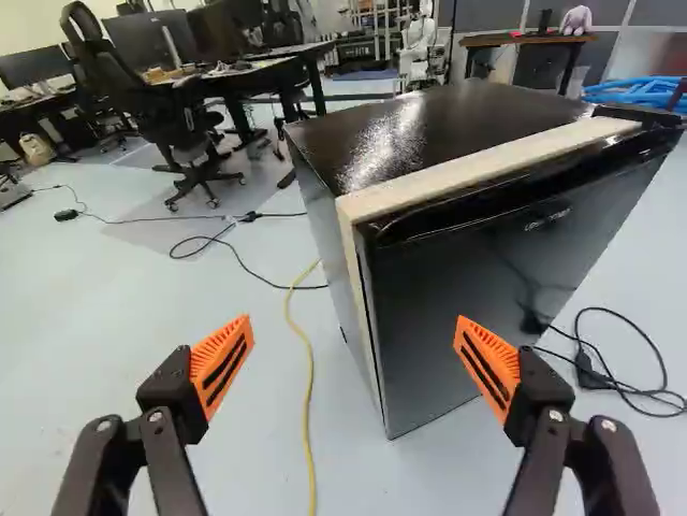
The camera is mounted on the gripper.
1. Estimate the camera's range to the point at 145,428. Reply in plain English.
In this image, the depth of the point at 145,428 is roughly 98 mm.
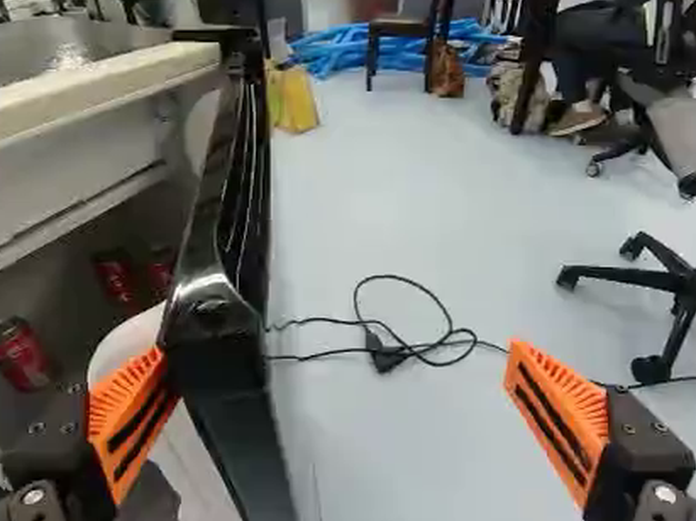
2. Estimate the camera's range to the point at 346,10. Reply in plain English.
In this image, the depth of the point at 346,10 is roughly 3493 mm.
